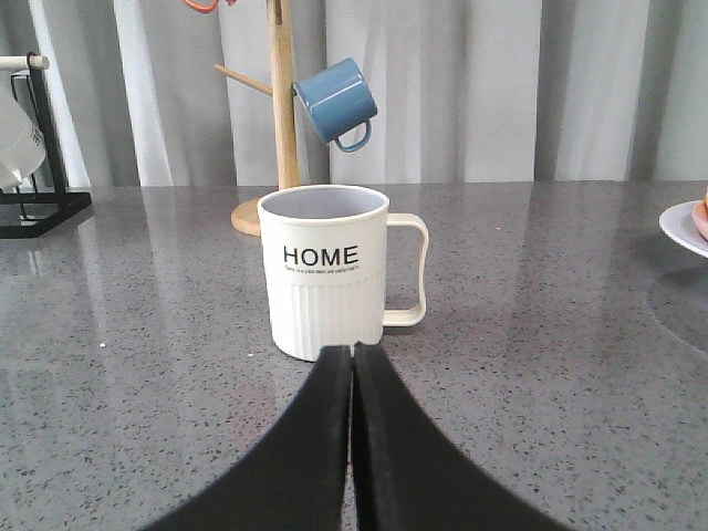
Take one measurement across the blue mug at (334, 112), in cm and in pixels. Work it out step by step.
Real size ≈ 6.6 cm
Edge pixels: (313, 123), (371, 94)
Size in pixels = √((371 - 313)² + (123 - 94)²) = 65 px
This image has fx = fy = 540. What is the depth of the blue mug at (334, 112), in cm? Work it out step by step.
Depth = focal length × real size / size in pixels = 540 × 6.6 / 65 = 54.8 cm
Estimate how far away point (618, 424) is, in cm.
28.7
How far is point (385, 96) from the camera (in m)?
0.71
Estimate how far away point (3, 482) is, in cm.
26.0
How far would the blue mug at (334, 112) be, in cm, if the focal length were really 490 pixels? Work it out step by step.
Depth = focal length × real size / size in pixels = 490 × 6.6 / 65 = 49.8 cm
